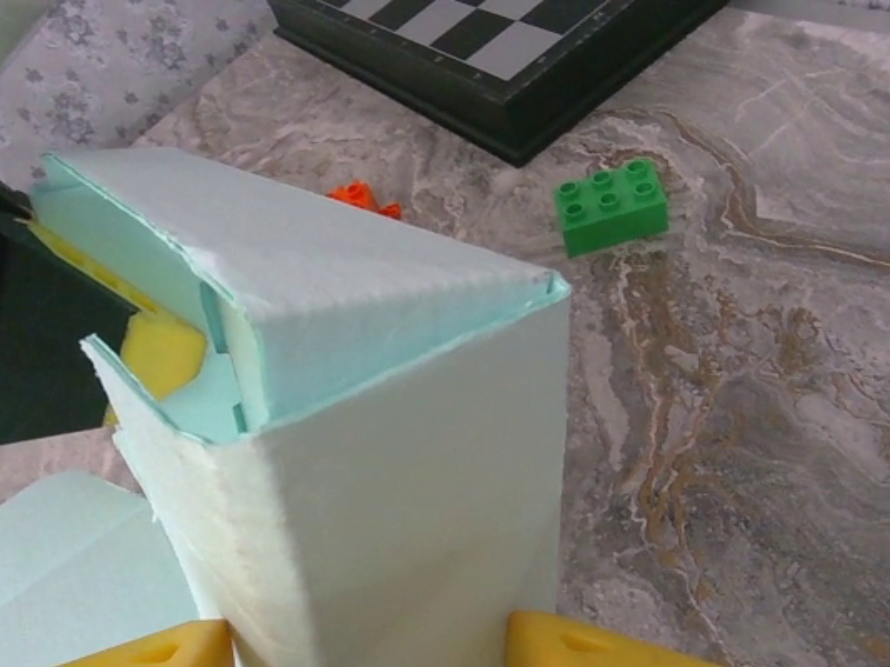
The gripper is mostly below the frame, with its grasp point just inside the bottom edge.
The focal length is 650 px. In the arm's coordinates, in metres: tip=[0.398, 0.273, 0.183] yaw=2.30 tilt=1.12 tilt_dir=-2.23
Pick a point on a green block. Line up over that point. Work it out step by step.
Green block: pixel (605, 209)
Going straight down, the gripper lands at: (369, 647)
Error right in the picture ≈ 0.074 m
Error up in the picture ≈ 0.229 m
Picture right, in the arm's axes = (cos(yaw), sin(yaw)) = (cos(2.30), sin(2.30)) = (-0.666, 0.746)
Picture up, in the arm's axes = (-sin(yaw), cos(yaw)) = (-0.746, -0.666)
Move = error right × picture right + error up × picture up = 0.074 × (-0.666, 0.746) + 0.229 × (-0.746, -0.666) = (-0.220, -0.097) m
New position = tip + move = (0.398, 0.273) + (-0.220, -0.097) = (0.178, 0.176) m
Distance to move = √((-0.220)² + (-0.097)²) = 0.240 m
Lined up before moving (within 0.02 m)? 0.240 ≥ 0.02, so no
